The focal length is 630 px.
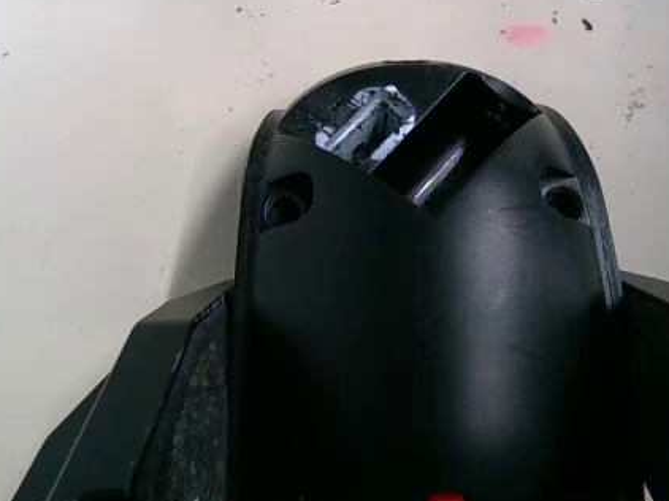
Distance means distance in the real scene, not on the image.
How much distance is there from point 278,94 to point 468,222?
0.195 feet

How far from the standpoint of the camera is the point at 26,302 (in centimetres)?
11.8

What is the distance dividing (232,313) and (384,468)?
0.030m

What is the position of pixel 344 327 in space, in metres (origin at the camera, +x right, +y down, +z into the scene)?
(0.001, 0.010, 0.084)

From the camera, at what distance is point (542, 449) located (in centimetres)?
7.8

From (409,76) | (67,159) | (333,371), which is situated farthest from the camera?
(67,159)

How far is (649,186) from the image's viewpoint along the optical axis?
0.117 metres

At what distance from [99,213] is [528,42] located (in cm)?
9.5

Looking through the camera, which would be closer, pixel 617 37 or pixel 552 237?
pixel 552 237

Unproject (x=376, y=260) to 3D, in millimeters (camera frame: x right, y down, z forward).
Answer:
(6, 1, 87)

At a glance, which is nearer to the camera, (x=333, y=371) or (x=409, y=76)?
(x=333, y=371)

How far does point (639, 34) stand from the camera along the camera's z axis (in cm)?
12.9

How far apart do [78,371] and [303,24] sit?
84 mm

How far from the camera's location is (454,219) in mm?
88

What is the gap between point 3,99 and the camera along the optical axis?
0.444ft

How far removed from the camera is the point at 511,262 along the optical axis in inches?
3.42

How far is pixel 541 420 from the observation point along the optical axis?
0.260 ft

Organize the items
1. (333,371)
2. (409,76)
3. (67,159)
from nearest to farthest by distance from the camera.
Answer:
(333,371), (409,76), (67,159)

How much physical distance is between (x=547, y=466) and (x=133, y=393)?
51mm

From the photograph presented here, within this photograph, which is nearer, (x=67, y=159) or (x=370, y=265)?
(x=370, y=265)

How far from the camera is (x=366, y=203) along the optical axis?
0.298 feet

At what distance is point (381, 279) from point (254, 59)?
7.0 cm

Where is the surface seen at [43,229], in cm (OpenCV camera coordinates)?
(-5.6, -0.4, 12.3)
